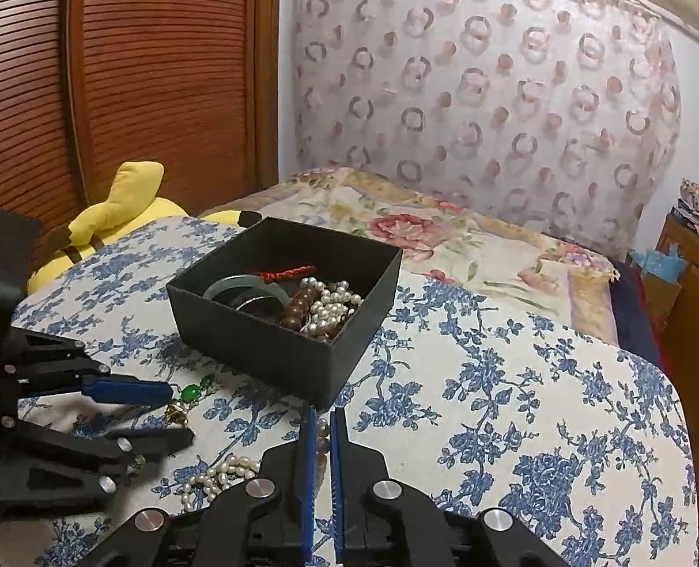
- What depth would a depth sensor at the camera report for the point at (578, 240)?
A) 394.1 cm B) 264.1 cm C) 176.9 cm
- C) 176.9 cm
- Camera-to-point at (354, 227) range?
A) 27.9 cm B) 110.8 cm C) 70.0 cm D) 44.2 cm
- B) 110.8 cm
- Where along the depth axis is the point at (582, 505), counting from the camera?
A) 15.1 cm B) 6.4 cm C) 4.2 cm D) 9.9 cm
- A) 15.1 cm
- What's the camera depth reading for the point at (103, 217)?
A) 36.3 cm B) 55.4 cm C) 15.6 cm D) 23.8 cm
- B) 55.4 cm
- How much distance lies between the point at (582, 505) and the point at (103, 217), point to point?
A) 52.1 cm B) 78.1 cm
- B) 78.1 cm
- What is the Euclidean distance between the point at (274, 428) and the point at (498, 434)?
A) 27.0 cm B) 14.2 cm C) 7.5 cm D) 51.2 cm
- B) 14.2 cm
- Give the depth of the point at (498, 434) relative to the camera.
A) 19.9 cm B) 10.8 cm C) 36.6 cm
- A) 19.9 cm
